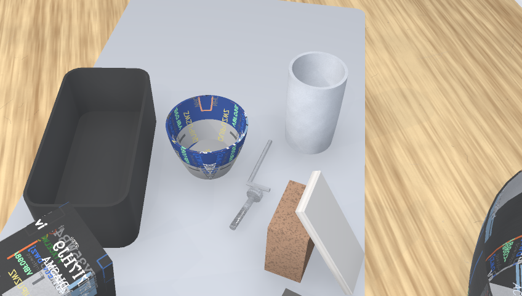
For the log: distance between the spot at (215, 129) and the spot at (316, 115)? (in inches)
4

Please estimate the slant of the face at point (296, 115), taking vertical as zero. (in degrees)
1

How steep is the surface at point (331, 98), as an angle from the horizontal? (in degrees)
90

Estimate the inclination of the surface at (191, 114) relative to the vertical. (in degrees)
13

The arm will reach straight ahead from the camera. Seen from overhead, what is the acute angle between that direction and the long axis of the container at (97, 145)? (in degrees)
4

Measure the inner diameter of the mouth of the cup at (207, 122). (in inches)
3

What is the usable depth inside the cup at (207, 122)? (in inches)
2

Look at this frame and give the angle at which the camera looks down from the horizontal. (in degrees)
48

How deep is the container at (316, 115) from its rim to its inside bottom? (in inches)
3

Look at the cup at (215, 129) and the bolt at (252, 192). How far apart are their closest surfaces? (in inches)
1

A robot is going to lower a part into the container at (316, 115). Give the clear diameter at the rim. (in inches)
2

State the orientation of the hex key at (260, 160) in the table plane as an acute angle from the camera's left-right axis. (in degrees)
69

